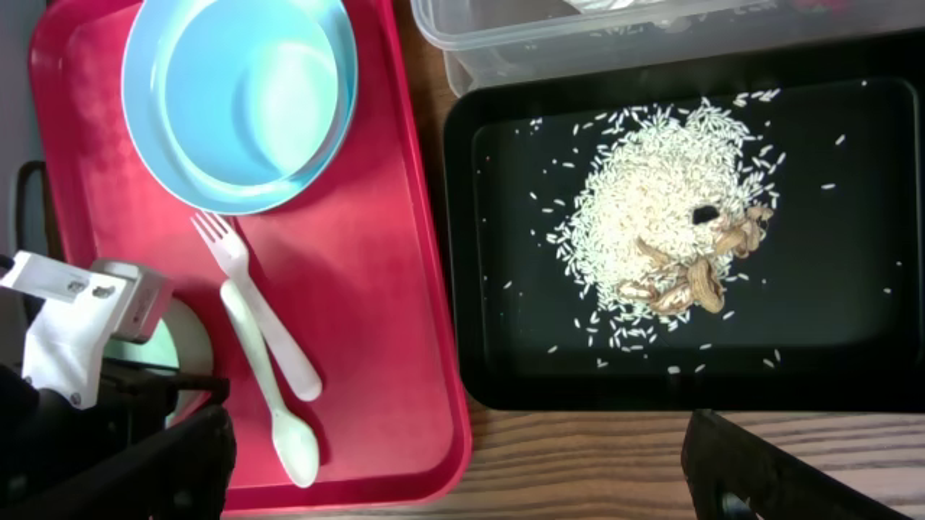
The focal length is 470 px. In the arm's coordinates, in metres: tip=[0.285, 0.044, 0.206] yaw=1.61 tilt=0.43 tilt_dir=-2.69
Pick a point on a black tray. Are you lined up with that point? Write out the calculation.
Black tray: pixel (506, 291)
Going straight down, the gripper lands at: (520, 302)
Offset right in the image ≈ -0.009 m
Offset up in the image ≈ 0.007 m
Image right, in the arm's axes = (cos(yaw), sin(yaw)) = (cos(1.61), sin(1.61)) = (-0.039, 0.999)
Image up, in the arm's axes = (-sin(yaw), cos(yaw)) = (-0.999, -0.039)
Move = offset right × image right + offset up × image up = -0.009 × (-0.039, 0.999) + 0.007 × (-0.999, -0.039) = (-0.007, -0.009) m
Target = tip + move = (0.285, 0.044) + (-0.007, -0.009) = (0.278, 0.035) m
Distance to move = √((-0.007)² + (-0.009)²) = 0.011 m
Lined up (within 0.02 m)? 0.011 < 0.02, so yes
